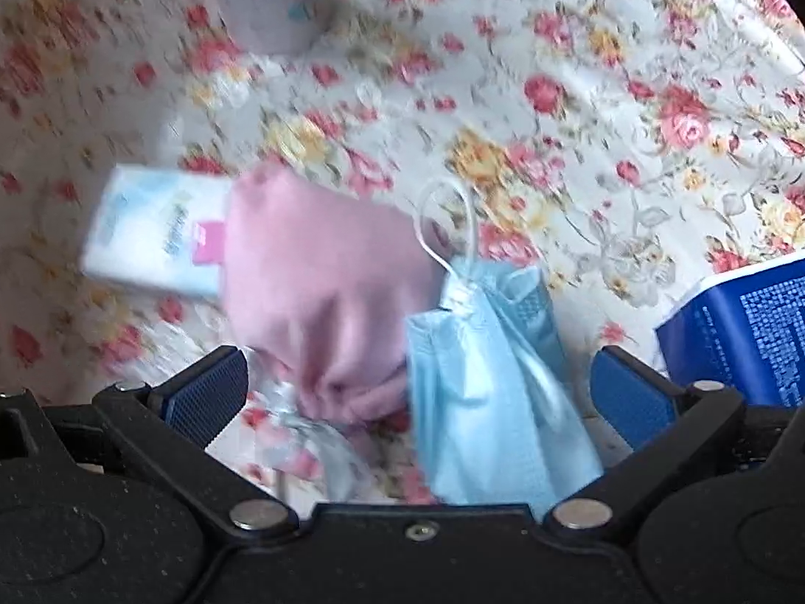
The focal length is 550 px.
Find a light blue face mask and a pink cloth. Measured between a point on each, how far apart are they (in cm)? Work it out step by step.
Light blue face mask: pixel (497, 424), depth ≈ 14.6 cm
Pink cloth: pixel (326, 273), depth ≈ 16.9 cm
Difference in the image plane ≈ 6.5 cm
Depth difference = 16.9 - 14.6 = 2.3 cm
Distance = sqrt(difference in the image plane^2 + depth difference^2) = sqrt(6.5^2 + 2.3^2) = 6.9 cm
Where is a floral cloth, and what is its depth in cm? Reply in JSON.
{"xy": [551, 27], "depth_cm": 29.8}
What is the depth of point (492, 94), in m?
0.273
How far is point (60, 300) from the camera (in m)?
0.201
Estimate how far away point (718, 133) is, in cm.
25.4
